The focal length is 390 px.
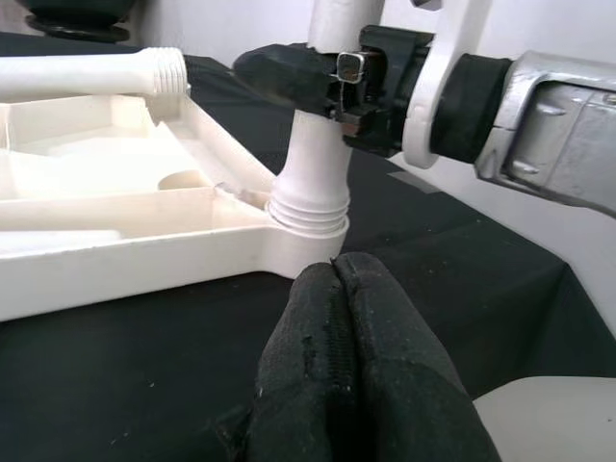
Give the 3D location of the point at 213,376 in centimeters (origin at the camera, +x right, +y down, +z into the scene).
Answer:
(-4.9, 7.2, 20.1)

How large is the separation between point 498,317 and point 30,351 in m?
0.31

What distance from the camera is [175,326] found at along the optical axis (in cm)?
22.2

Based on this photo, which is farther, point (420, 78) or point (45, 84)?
point (45, 84)

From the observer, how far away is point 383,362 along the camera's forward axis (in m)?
0.06

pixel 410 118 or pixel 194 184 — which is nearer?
pixel 410 118

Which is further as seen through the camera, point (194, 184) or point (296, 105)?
point (194, 184)

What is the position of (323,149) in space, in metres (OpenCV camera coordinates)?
(0.008, -0.049, 0.224)

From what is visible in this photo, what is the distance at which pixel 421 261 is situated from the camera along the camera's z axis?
33.3 centimetres

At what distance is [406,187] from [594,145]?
0.32 m

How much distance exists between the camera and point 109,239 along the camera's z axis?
9.13 inches

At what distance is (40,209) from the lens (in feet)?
0.78

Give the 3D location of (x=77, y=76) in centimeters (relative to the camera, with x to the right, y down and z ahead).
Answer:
(-24.0, -16.6, 40.5)

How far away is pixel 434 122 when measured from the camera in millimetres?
171

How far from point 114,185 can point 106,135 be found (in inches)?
7.31

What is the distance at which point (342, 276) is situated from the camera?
3.34 inches

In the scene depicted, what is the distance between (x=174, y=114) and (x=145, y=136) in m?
0.06

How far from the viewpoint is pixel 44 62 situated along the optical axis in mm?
393

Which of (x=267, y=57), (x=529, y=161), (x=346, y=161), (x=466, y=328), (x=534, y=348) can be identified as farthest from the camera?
(x=534, y=348)

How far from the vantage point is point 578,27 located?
334 millimetres

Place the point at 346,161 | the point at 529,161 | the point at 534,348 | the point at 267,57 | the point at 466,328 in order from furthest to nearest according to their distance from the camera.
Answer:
the point at 534,348, the point at 466,328, the point at 346,161, the point at 267,57, the point at 529,161

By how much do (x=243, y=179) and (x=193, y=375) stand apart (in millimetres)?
203

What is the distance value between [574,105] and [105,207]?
0.26m
